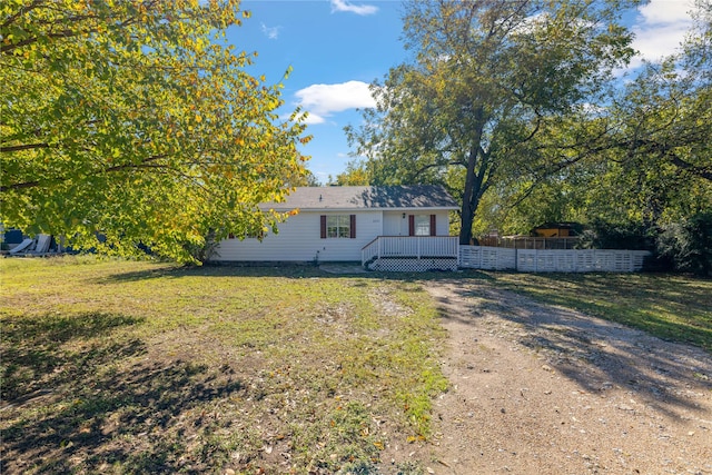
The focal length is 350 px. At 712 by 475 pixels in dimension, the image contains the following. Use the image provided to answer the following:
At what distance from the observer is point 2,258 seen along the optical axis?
19.5m

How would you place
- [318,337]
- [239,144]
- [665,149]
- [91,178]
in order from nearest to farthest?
1. [91,178]
2. [239,144]
3. [318,337]
4. [665,149]

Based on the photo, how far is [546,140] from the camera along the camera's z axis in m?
15.9

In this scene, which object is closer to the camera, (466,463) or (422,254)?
(466,463)

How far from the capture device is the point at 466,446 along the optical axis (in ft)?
10.3

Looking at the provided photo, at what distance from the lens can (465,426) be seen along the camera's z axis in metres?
3.43

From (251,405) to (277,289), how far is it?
6755mm

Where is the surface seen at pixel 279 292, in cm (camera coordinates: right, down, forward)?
(-219, 157, 1012)

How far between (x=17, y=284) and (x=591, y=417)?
622 inches

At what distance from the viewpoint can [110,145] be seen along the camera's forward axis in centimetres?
409

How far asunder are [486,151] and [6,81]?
734 inches

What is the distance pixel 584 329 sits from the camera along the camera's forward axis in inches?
262

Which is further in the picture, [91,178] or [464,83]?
[464,83]

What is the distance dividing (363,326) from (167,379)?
343 centimetres

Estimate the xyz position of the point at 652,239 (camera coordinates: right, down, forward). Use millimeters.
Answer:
(13597, 102, 16172)

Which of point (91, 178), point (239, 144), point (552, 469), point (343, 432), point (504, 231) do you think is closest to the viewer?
point (552, 469)

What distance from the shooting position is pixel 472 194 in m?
19.9

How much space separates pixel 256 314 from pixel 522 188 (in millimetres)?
15394

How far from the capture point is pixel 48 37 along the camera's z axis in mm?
3699

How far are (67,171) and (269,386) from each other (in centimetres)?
365

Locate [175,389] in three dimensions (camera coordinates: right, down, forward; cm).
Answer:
(-216, 182, 422)

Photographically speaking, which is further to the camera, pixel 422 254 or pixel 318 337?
pixel 422 254

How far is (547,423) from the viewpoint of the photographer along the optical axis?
3465mm
